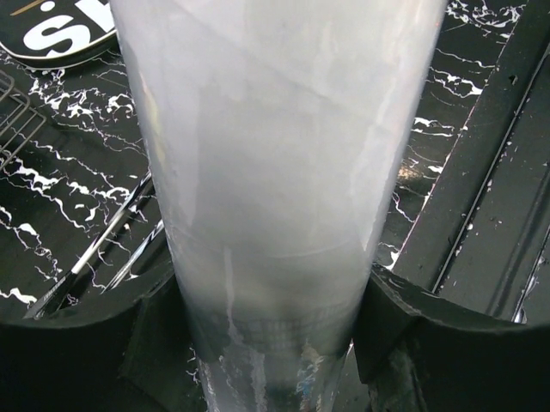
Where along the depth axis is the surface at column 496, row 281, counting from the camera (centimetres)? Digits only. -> 29.0
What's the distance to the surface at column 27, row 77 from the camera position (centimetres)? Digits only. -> 46.0
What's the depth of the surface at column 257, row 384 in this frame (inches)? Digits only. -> 3.9
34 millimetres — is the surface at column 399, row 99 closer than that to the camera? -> no
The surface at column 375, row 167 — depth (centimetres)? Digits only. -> 7.1
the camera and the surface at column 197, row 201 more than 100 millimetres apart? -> no
